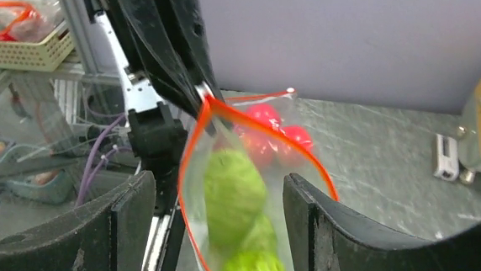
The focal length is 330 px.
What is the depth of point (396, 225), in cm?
57.1
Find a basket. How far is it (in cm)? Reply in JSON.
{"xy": [44, 55], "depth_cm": 76.9}
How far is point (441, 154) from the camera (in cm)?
64.9
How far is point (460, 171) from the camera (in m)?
0.64
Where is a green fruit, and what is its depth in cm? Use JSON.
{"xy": [235, 188], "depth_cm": 26.1}
